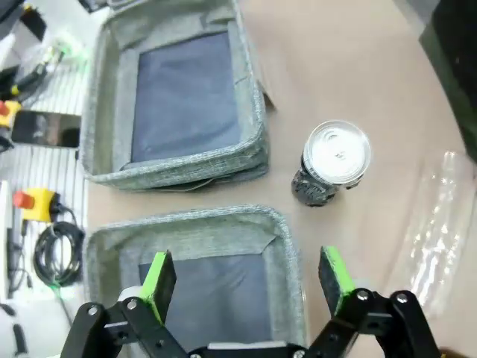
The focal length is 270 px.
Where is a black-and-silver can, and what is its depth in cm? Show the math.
Location: (337, 152)
Opposite edges: (303, 151), (360, 179)
Span in pixels = sqrt((360 - 303)**2 + (179 - 151)**2) = 64 px
Physical span ~ 5.2 cm
Depth = focal length * physical span / span in pixels = 270 * 5.2 / 64 = 21.9 cm
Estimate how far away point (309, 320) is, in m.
0.288
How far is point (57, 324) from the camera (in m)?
0.405
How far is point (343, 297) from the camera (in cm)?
10.3
